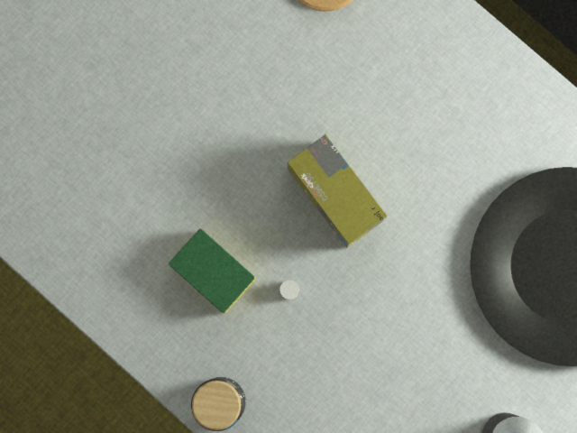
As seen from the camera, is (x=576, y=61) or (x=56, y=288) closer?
(x=56, y=288)

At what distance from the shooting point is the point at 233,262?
1689 mm

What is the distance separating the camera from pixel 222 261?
1.690m

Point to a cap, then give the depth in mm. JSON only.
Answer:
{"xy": [289, 290], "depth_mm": 1699}

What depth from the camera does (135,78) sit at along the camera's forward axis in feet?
5.740

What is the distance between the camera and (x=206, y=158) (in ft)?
5.703

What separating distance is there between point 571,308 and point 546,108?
10.64 inches

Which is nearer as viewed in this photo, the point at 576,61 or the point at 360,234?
the point at 360,234

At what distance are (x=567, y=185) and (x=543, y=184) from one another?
0.107ft

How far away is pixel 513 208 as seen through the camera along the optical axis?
1.716 meters

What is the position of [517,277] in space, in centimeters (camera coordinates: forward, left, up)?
(171.6, -30.3, -8.1)

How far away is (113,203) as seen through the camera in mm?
1734

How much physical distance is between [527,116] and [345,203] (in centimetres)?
28.6

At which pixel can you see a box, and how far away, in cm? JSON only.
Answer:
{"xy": [335, 190], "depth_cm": 166.2}

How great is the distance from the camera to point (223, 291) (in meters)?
1.686

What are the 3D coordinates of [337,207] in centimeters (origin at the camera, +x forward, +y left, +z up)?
(166.0, -6.3, 1.1)

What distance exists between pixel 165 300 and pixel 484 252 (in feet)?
1.404

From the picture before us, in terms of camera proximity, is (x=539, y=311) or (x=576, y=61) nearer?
(x=539, y=311)

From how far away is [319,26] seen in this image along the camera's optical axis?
175.5cm
